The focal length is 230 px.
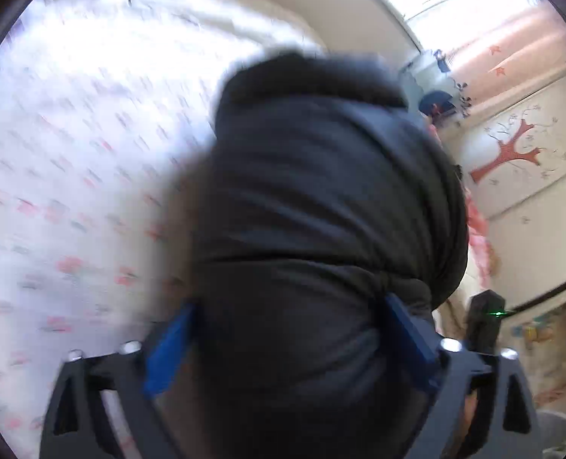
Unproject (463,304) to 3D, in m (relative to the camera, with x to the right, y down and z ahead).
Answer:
(0.468, 0.192, 0.445)

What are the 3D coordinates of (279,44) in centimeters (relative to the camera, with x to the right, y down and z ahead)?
(-1.5, -53.8, 51.4)

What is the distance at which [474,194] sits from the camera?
3.719 feet

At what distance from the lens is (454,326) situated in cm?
44.2

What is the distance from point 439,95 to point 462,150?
0.546m

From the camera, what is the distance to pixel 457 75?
769 mm

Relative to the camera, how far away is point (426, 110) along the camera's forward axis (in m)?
1.022

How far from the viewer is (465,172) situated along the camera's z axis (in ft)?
3.934

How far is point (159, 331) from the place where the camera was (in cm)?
8.2

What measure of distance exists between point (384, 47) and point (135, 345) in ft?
4.445

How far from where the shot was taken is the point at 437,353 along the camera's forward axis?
0.213 ft

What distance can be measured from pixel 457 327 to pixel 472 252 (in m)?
0.242

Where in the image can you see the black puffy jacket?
[326, 194]

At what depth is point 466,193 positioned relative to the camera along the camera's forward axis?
827 mm

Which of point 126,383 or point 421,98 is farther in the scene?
point 421,98

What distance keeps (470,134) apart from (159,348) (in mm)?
1934

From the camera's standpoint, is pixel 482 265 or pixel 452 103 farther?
pixel 452 103
